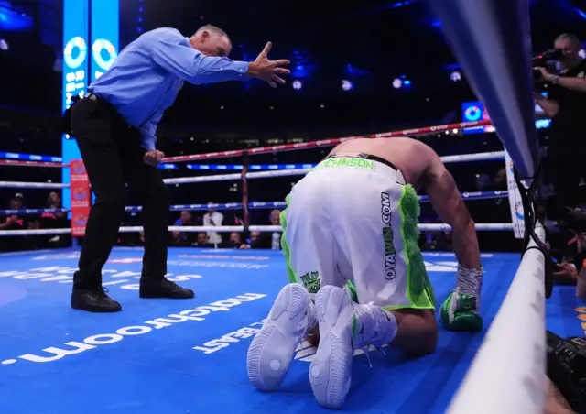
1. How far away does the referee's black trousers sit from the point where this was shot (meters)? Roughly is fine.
Around 3.5 meters
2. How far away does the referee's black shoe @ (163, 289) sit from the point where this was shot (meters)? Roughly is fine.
Around 3.7 meters
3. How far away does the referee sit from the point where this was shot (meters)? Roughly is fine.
Around 3.8 meters
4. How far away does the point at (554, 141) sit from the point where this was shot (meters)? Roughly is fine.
Around 4.2 meters
